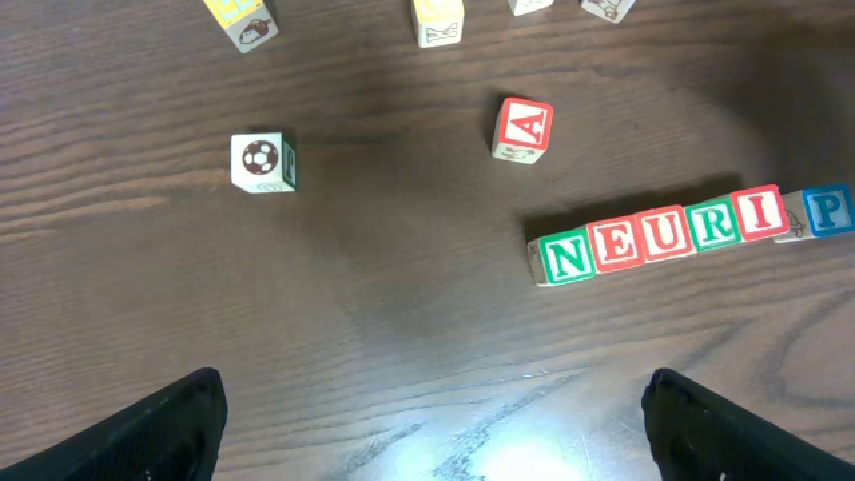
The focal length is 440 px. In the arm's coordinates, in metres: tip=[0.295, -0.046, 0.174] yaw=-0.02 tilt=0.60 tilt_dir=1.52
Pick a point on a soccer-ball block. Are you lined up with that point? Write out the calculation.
Soccer-ball block: pixel (263, 162)
Where the gripper would land if lowered straight down: (422, 335)
Offset right in the picture ≈ -0.094 m
Offset up in the picture ≈ 0.101 m
Picture right, in the arm's axes = (cos(yaw), sin(yaw)) = (cos(-0.02), sin(-0.02)) = (1.000, -0.020)
Picture up, in the arm's axes = (-sin(yaw), cos(yaw)) = (0.020, 1.000)
Move = offset right × picture right + offset up × picture up = -0.094 × (1.000, -0.020) + 0.101 × (0.020, 1.000) = (-0.092, 0.103) m
New position = tip + move = (0.295, -0.046) + (-0.092, 0.103) = (0.203, 0.057) m
Distance to move = √((-0.092)² + 0.103²) = 0.138 m
Lined up (within 0.02 m)? 0.138 ≥ 0.02, so no
